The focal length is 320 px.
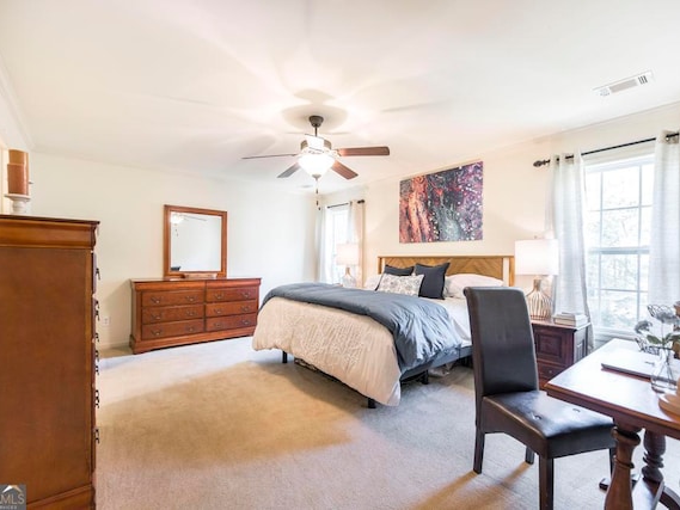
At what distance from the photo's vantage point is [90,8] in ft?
5.36

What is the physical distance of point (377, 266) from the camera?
5.25 metres

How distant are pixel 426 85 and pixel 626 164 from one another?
7.00 feet

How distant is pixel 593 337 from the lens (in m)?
3.06

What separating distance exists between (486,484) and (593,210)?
9.12 ft

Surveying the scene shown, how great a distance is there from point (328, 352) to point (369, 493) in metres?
1.23

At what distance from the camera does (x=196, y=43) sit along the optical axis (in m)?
1.90

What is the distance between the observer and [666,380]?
1233mm

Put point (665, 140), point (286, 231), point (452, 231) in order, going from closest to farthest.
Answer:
point (665, 140) < point (452, 231) < point (286, 231)

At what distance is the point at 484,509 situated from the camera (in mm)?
1563

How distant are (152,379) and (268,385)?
1.19m

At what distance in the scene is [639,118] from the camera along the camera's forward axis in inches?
113

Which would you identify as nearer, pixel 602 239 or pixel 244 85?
pixel 244 85

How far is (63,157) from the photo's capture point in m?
3.96

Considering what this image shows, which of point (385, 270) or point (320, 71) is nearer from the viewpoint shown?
point (320, 71)

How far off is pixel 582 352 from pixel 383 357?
1941mm

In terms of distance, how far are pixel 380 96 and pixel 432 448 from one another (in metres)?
2.55

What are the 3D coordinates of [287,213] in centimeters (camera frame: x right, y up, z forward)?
(-100, 79, 597)

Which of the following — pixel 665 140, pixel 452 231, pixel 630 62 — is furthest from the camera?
pixel 452 231

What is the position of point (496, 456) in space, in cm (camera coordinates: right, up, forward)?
(96, -124, 199)

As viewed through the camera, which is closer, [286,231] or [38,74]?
[38,74]

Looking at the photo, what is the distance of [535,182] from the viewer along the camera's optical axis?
138 inches

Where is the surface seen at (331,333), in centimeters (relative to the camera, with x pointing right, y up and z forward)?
(-8, -69, 281)
